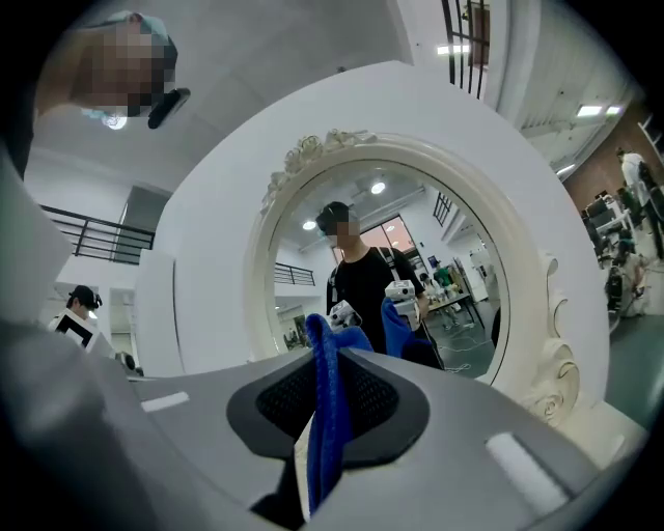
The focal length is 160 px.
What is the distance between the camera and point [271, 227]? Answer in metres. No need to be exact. 0.36
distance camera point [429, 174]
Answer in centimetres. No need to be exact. 23
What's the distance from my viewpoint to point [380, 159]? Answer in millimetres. 270
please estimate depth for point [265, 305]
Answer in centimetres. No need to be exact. 35
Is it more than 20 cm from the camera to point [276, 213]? Yes
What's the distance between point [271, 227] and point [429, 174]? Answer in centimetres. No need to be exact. 35
